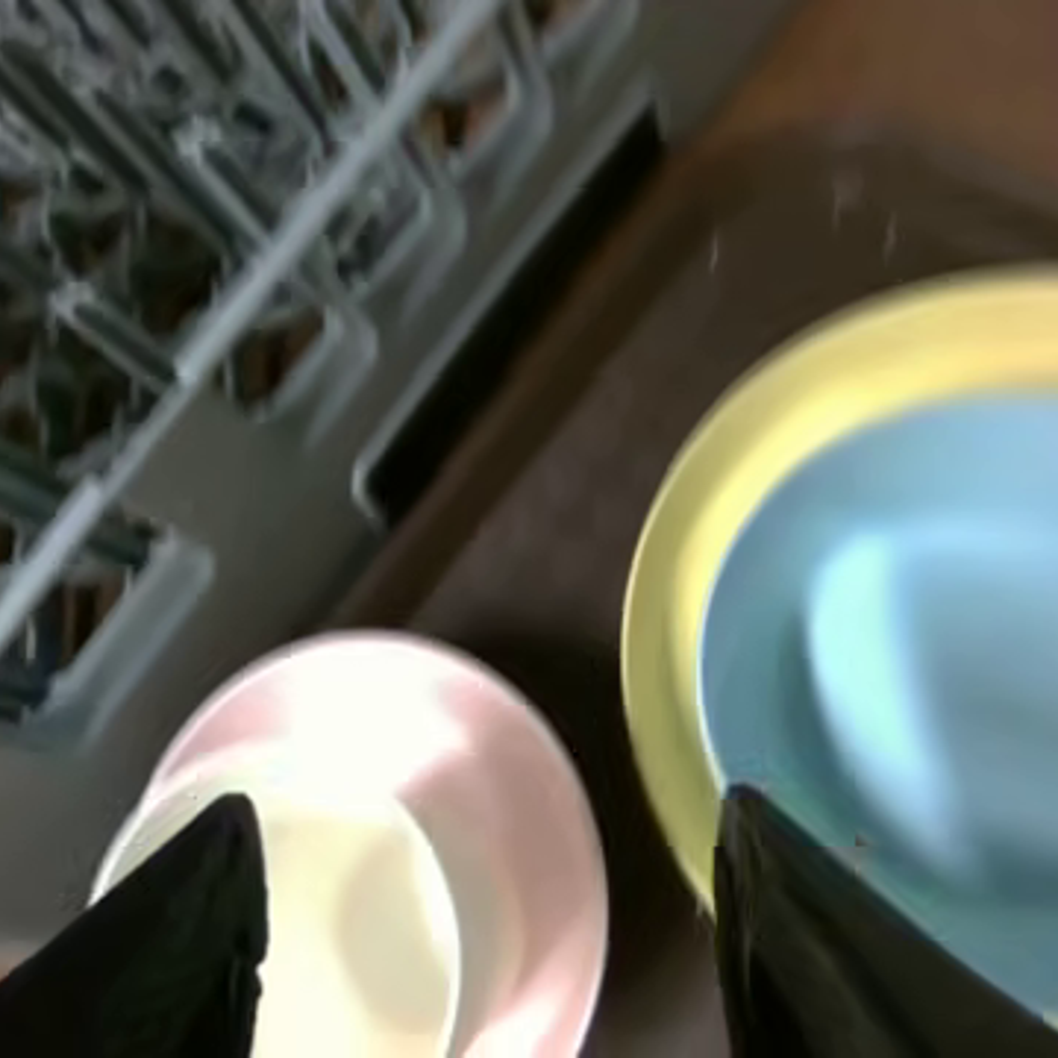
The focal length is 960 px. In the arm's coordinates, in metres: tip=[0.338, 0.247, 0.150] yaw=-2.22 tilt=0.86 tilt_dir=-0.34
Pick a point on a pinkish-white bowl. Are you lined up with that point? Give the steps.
Pinkish-white bowl: pixel (533, 815)
Going straight down, the gripper lands at: (685, 891)
Gap right in the image ≈ -0.027 m
Gap up in the image ≈ 0.016 m
Image right, in the arm's axes = (cos(yaw), sin(yaw)) = (cos(-2.22), sin(-2.22)) = (-0.605, -0.797)
Image up, in the arm's axes = (-sin(yaw), cos(yaw)) = (0.797, -0.605)
Move = gap right · image right + gap up · image up = -0.027 · (-0.605, -0.797) + 0.016 · (0.797, -0.605) = (0.029, 0.012) m
Target = tip + move = (0.338, 0.247) + (0.029, 0.012) = (0.367, 0.259) m
Length of the move = √(0.029² + 0.012²) = 0.031 m
Lined up (within 0.02 m)? 0.031 ≥ 0.02, so no
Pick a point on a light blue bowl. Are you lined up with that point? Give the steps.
Light blue bowl: pixel (1038, 677)
Going straight down, the gripper lands at: (685, 891)
Gap right in the image ≈ 0.086 m
Gap up in the image ≈ 0.046 m
Image right, in the arm's axes = (cos(yaw), sin(yaw)) = (cos(-2.22), sin(-2.22)) = (-0.605, -0.797)
Image up, in the arm's axes = (-sin(yaw), cos(yaw)) = (0.797, -0.605)
Move = gap right · image right + gap up · image up = 0.086 · (-0.605, -0.797) + 0.046 · (0.797, -0.605) = (-0.015, -0.096) m
Target = tip + move = (0.338, 0.247) + (-0.015, -0.096) = (0.323, 0.151) m
Length of the move = √((-0.015)² + (-0.096)²) = 0.097 m
Lined up (within 0.02 m)? 0.097 ≥ 0.02, so no
